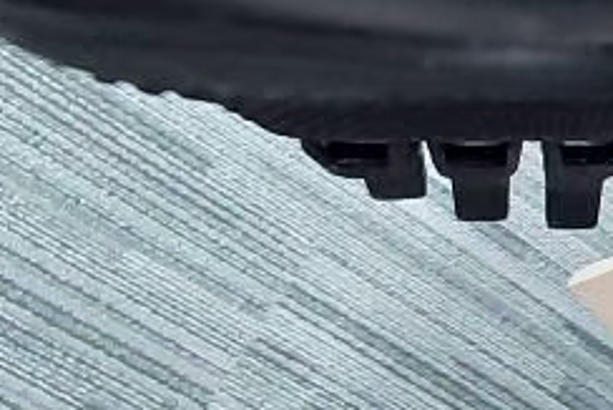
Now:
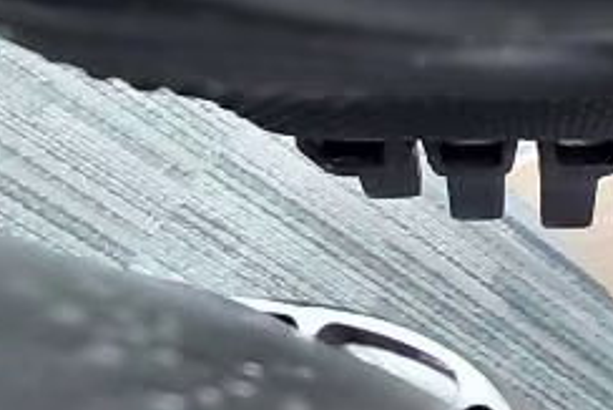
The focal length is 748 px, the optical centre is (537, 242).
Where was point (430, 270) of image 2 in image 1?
[495, 387]
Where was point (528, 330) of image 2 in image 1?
out of view
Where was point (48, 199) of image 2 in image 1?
[132, 349]
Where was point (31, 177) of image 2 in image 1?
[116, 328]
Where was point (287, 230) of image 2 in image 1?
[357, 359]
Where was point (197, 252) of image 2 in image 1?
[272, 389]
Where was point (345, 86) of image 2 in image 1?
on the gripper
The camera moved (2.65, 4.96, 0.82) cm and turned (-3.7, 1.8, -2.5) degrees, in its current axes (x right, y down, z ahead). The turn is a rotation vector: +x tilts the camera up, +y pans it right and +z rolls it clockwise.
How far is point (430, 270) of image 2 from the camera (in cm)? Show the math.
Same point in image 1: (495, 387)
Lens distortion: small
Without the rotation = (495, 387) rotated by (3.7, -1.8, 2.5) degrees = (467, 335)
Disparity in y = 335 - 270 = 65 px
Pixels from centre = 335 - 242 = 93 px
Depth = (focal length · move down - pixels from centre · move ahead) / disparity = (748 · 4.96 - 93 · 0.82) / 65 = (3710.08 - 76.26) / 65 = 3633.82 / 65 = 55.9 cm
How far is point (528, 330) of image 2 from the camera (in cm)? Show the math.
Same point in image 1: out of view, so can't triangulate
Depth ≈ 59.7 cm
